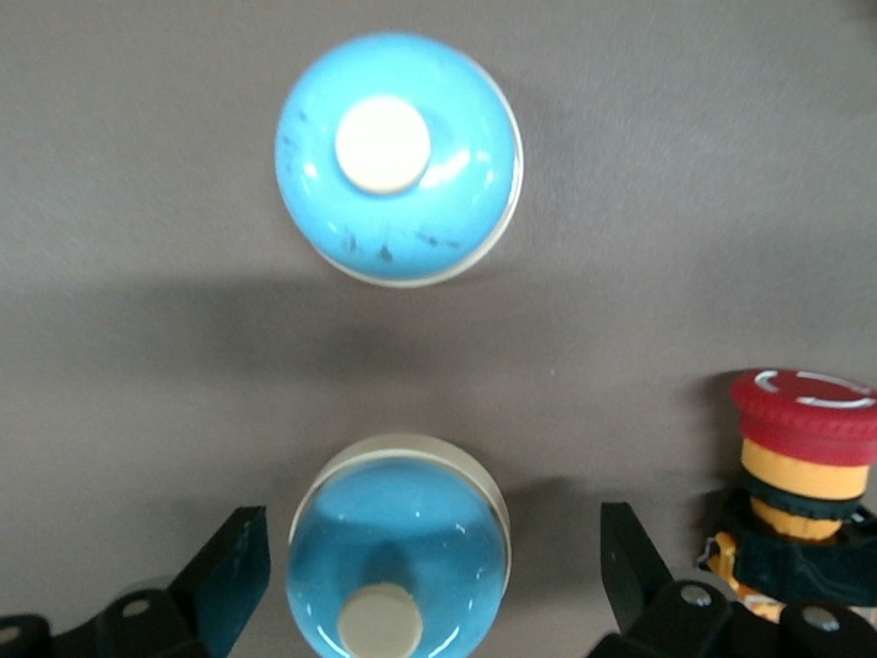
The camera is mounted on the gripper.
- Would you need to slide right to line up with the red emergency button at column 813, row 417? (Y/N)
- Y
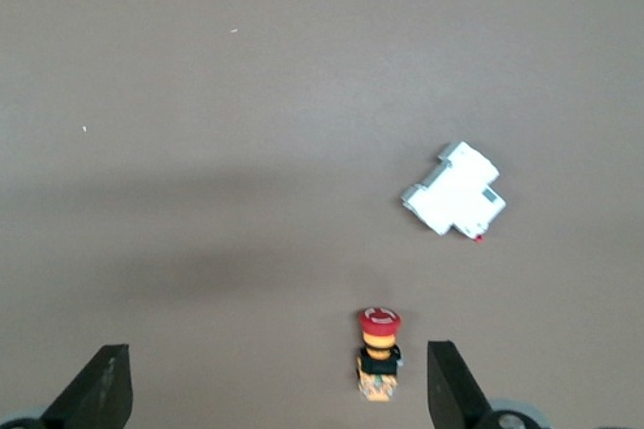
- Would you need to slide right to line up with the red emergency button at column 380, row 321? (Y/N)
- Y
